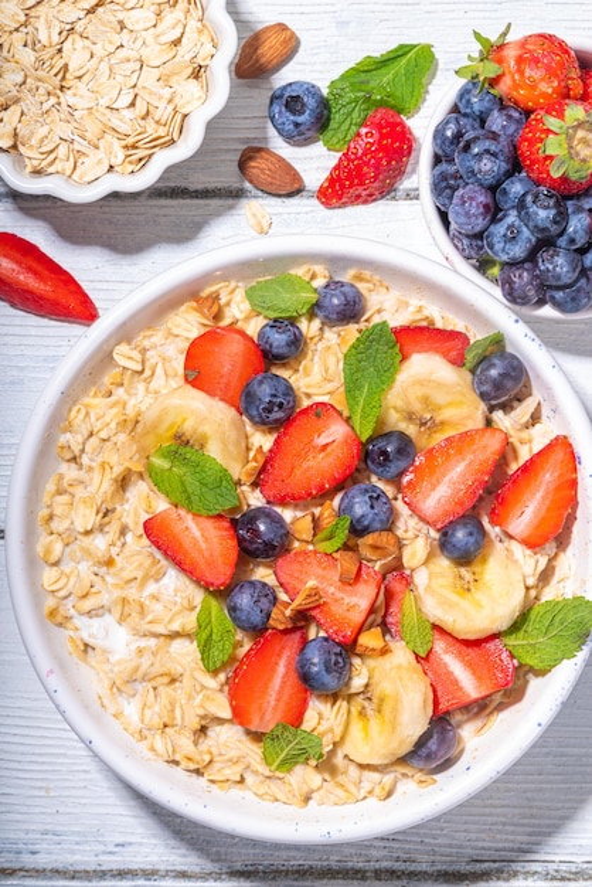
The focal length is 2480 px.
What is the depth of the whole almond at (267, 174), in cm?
83.6
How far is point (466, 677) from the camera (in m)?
0.778
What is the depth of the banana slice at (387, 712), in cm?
77.3
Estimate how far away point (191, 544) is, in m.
0.773
